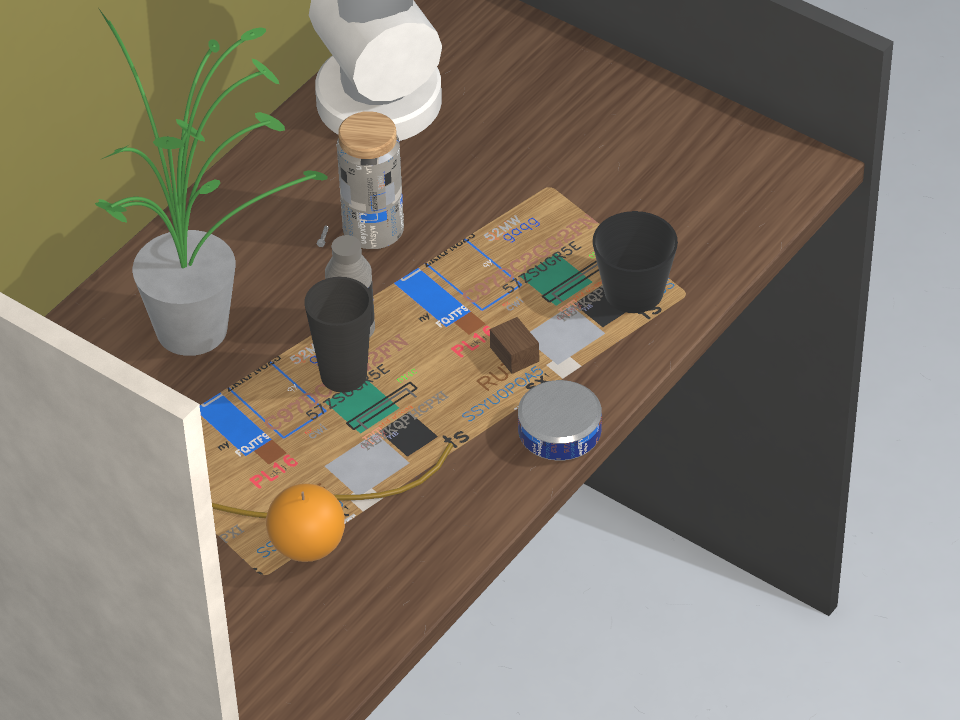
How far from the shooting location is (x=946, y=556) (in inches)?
165.74

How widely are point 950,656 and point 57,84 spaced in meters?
1.378

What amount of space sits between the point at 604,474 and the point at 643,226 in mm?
894

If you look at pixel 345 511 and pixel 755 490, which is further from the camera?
pixel 755 490

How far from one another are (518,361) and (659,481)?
876 mm

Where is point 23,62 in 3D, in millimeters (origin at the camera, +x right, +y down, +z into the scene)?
(-485, -316, 3448)

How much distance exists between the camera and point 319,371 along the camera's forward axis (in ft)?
10.987

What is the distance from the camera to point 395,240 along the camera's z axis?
11.429 feet

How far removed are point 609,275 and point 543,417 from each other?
7.51 inches

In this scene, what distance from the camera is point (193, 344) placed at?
337.0cm

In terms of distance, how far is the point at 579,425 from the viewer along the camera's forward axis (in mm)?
3264

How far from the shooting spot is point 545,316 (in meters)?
3.414

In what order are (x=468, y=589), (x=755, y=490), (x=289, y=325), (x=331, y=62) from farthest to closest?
1. (x=755, y=490)
2. (x=331, y=62)
3. (x=289, y=325)
4. (x=468, y=589)

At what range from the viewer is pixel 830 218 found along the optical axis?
3.655 metres

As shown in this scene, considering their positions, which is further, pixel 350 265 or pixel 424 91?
pixel 424 91

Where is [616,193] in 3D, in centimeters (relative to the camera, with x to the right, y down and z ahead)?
(14.9, -18.1, 353.6)

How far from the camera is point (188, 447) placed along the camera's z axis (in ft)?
8.389
